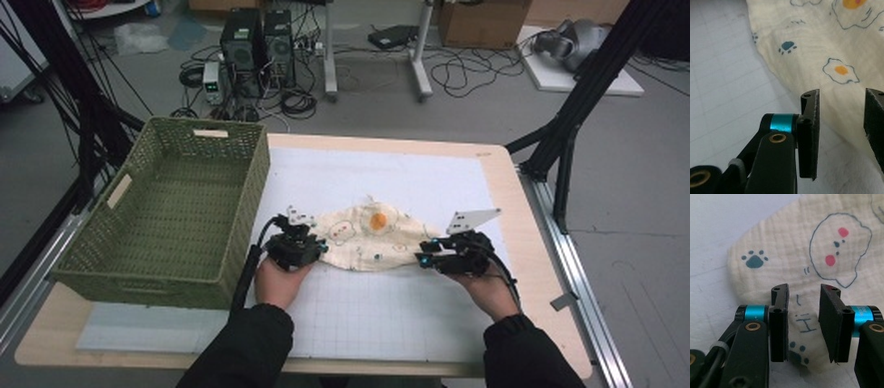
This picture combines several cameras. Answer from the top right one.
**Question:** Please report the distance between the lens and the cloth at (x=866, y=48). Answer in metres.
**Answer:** 0.156

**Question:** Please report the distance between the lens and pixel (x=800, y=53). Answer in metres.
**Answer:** 0.169

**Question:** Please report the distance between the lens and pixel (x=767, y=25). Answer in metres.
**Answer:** 0.210

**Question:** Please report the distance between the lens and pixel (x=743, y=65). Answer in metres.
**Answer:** 0.194

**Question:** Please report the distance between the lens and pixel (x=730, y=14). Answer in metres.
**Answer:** 0.240

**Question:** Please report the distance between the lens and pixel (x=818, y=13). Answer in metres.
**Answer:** 0.199

